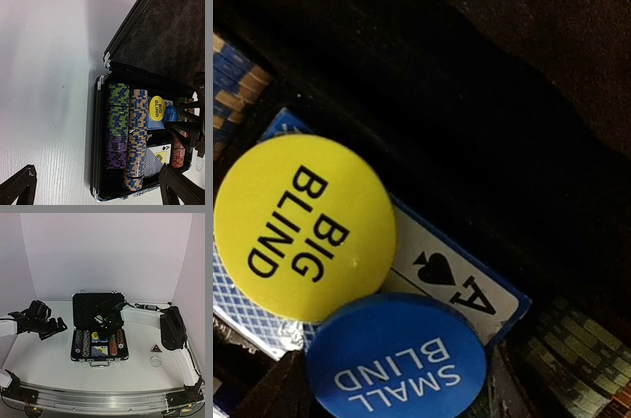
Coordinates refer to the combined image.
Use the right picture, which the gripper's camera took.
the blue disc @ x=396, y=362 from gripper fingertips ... 0.8 cm
